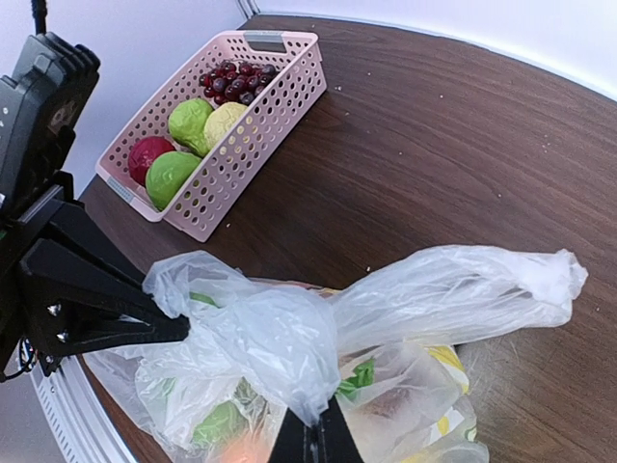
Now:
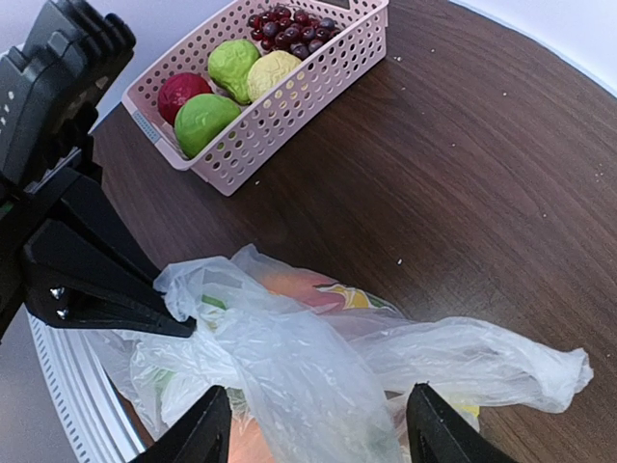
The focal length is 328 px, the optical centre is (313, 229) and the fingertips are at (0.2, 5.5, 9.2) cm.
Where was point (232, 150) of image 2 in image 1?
[199, 198]
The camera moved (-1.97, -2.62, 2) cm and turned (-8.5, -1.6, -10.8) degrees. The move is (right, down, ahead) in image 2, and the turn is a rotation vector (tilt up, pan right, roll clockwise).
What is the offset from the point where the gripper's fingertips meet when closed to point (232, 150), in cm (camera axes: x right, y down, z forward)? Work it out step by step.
In image 1: (199, 198)
Lens distortion: small
Without the rotation = (199, 198) rotated by (8.5, 1.6, 10.8) degrees = (218, 128)
Parallax in y = 128 - 150 = -22 px
Pixels from centre = 128 - 229 = -101 px
Depth = (focal length · move down - pixels from centre · move ahead) / parallax = (328 · (-2.62) - (-101) · 2) / (-22) = (-859.36 - (-202)) / (-22) = -657.36 / (-22) = 29.9 cm
Right of the camera ≈ -7.6 cm
Down from the camera ≈ -7.5 cm
Offset = (right, down, depth) - fingertips = (-7.6, -7.5, 29.9) - (0.2, 5.5, 9.2) = (-7.8, -13.0, 20.7) cm
Would closing now pinch that exact spot? no
